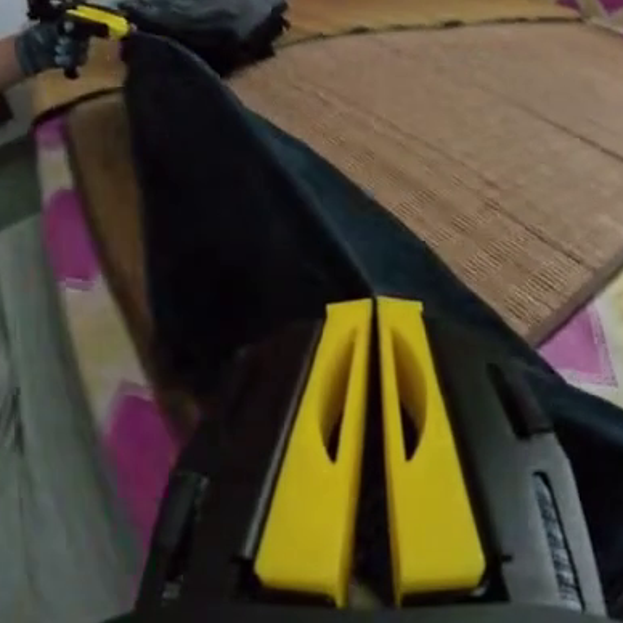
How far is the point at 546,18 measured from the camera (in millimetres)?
1565

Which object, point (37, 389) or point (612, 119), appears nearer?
point (37, 389)

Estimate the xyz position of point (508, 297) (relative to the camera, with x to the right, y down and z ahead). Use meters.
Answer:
(0.234, -0.016, 0.504)

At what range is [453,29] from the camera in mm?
1331

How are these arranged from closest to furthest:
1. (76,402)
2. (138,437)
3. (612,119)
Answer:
(138,437) < (76,402) < (612,119)

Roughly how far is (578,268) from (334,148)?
1.489ft

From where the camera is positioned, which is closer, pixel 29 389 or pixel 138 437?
pixel 138 437

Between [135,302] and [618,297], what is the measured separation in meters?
0.619

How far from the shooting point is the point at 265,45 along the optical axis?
101.9cm

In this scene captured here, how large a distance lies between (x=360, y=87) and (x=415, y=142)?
11.18 inches

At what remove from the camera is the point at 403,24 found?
1317 millimetres

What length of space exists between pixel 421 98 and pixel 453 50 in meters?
0.436

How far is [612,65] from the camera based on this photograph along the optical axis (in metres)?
1.193

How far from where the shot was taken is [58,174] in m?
0.809

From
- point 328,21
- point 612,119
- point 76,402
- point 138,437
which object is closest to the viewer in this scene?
point 138,437

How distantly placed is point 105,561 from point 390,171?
2.261 ft

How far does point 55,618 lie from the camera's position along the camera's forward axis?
416 millimetres

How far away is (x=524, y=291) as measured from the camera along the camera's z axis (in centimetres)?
51.1

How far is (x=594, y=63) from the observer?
118.2 cm

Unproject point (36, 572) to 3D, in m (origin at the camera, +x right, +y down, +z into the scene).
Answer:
(-0.349, 0.316, 0.454)

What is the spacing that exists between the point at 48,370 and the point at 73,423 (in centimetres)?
11.7

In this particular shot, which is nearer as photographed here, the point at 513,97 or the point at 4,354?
the point at 4,354

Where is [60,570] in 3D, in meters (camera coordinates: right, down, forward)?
(-0.316, 0.311, 0.460)
